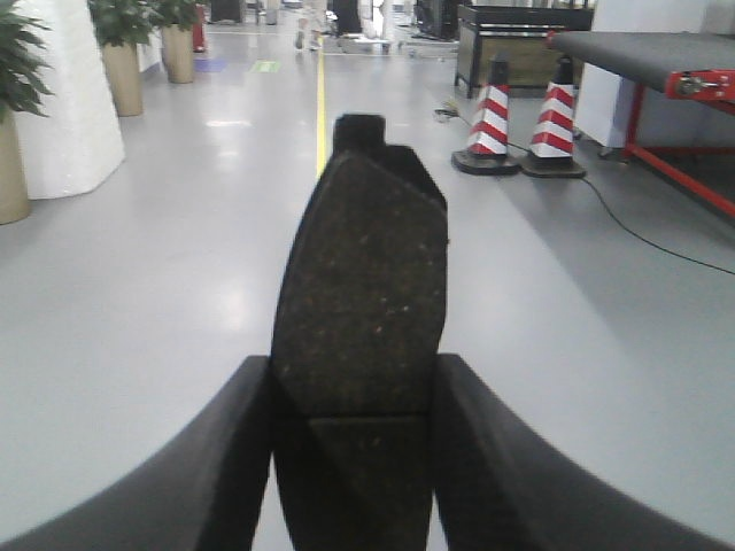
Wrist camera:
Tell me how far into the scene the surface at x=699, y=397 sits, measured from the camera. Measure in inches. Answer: 64.6 in.
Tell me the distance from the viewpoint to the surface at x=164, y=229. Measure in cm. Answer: 255.7 cm.
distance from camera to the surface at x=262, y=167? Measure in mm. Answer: 3355 mm.
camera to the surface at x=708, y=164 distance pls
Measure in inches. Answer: 137.6 in.
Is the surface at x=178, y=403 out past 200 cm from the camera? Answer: No.
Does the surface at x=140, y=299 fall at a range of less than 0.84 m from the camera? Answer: No.
